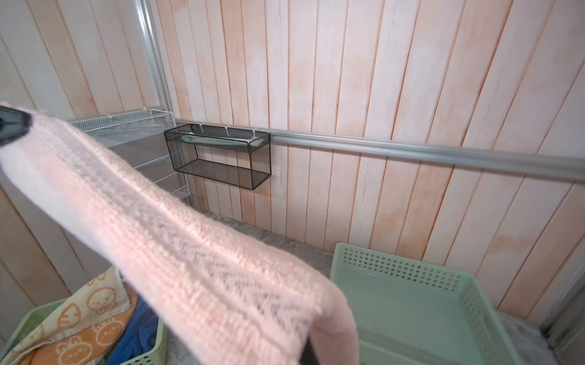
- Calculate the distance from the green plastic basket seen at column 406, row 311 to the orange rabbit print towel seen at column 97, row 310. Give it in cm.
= 73.4
